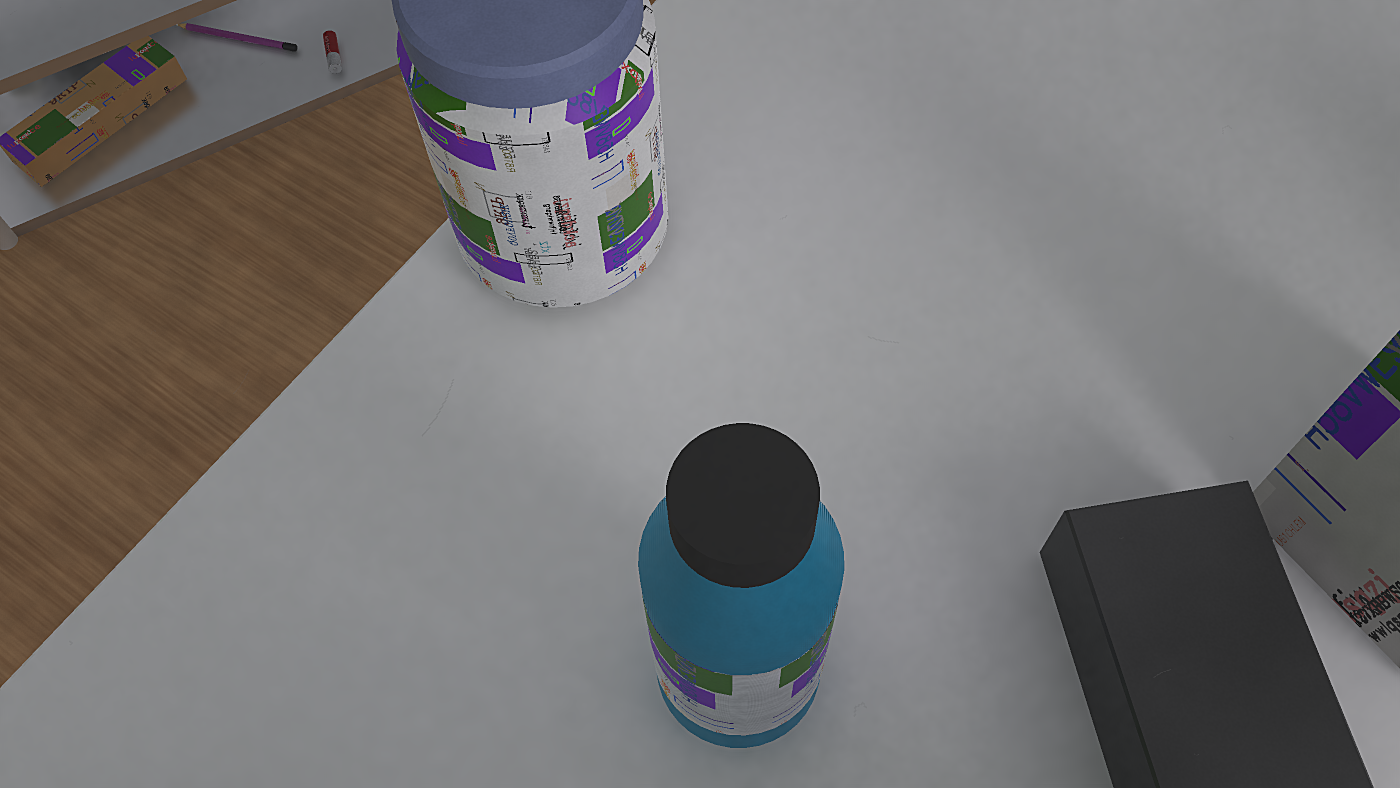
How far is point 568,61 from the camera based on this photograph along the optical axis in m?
0.31

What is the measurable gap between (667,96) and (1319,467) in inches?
9.60

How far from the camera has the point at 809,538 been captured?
246 mm

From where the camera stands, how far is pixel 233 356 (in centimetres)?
119.8

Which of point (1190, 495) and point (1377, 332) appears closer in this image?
point (1190, 495)

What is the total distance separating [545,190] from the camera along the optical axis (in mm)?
346

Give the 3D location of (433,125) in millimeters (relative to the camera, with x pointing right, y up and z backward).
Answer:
(-71, 72, -337)

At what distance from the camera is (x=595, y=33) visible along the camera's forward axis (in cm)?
31.5

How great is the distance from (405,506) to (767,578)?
0.16m

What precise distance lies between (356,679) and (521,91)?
0.17 meters

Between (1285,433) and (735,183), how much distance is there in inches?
7.50

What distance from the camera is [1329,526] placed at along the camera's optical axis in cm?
33.8

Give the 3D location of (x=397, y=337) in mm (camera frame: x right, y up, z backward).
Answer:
(-96, 18, -402)

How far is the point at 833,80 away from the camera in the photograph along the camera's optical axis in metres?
0.45

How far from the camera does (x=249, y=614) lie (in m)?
0.36

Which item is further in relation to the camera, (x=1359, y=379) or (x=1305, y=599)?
(x=1305, y=599)

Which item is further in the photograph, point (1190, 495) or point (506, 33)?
point (1190, 495)

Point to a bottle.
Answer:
(740, 585)
